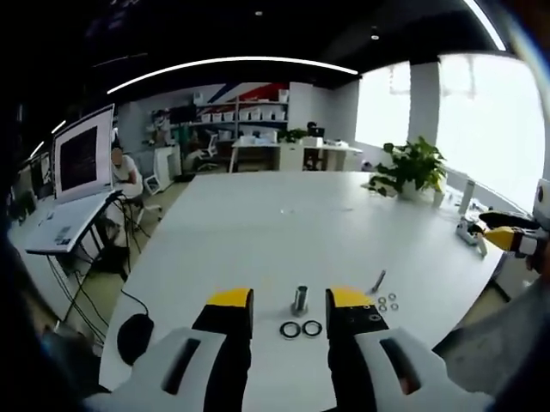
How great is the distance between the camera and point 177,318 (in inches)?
9.56

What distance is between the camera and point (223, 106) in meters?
4.178

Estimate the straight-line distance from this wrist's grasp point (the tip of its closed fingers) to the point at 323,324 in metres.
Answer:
0.213

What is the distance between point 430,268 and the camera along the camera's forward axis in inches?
14.63

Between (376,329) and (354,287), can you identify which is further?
(354,287)

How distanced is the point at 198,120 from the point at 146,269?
16.587 feet

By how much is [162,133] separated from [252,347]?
4.700 meters

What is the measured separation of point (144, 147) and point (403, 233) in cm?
579.1

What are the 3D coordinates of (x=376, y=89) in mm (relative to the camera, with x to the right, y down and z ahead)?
(1811, -2448, 2751)

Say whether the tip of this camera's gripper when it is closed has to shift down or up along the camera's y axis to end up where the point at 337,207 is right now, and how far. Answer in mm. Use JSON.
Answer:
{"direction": "up", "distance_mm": 63}

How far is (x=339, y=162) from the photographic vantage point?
337.4 cm

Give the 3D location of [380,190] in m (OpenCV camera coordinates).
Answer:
(0.455, -0.095, 0.806)

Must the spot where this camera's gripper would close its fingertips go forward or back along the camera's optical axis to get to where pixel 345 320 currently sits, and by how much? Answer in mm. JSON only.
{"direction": "back", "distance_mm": 54}

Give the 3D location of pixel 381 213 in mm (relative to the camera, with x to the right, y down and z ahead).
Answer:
(388, 12, 675)

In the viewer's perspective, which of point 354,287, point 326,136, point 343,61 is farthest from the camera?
point 326,136

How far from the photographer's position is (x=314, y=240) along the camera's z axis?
49.6 centimetres

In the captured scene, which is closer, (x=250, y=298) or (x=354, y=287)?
(x=250, y=298)

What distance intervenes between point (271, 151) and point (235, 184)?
12.674 ft

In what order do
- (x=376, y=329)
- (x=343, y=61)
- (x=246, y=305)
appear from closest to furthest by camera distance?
(x=376, y=329) < (x=246, y=305) < (x=343, y=61)

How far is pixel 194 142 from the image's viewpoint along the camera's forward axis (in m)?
3.769

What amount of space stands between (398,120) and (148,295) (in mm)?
3531

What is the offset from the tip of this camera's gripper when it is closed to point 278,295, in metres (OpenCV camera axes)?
(-0.014, 0.114, 0.199)

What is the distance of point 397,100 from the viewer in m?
2.313

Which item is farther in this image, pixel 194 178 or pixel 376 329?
pixel 194 178

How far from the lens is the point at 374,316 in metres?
0.071

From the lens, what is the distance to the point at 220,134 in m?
4.382

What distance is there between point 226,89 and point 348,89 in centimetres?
328.5
